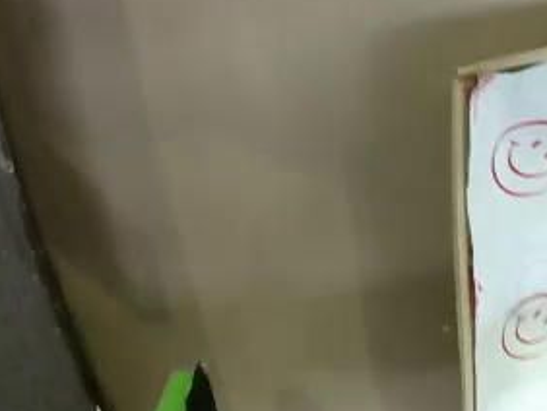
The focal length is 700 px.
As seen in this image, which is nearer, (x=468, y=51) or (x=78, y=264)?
(x=468, y=51)

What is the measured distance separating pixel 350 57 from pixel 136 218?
62 millimetres

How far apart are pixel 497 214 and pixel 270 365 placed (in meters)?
0.069

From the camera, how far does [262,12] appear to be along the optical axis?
13.9cm

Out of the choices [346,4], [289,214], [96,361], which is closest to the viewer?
[346,4]

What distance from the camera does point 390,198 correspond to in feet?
0.496

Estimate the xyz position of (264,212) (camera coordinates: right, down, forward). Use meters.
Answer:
(-0.002, 0.002, 0.156)

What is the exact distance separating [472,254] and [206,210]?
2.34 inches

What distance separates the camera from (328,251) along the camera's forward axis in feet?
0.519

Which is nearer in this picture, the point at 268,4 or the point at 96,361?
the point at 268,4

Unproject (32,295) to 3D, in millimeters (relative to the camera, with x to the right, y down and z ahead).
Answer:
(-62, 23, 171)

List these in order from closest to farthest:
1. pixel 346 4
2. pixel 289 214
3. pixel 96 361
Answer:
pixel 346 4 → pixel 289 214 → pixel 96 361

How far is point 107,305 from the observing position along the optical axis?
173 millimetres

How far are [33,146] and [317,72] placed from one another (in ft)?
0.226

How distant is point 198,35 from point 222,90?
0.012m

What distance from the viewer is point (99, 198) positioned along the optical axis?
0.161 metres

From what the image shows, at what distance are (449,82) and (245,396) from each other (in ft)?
0.313

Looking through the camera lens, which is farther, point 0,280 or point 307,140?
point 0,280

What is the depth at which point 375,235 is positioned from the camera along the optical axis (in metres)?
0.155

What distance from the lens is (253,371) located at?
0.574ft

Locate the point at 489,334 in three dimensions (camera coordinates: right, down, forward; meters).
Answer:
(0.049, 0.031, 0.156)

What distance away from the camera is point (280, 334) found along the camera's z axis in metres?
0.169

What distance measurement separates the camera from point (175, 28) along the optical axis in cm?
14.3
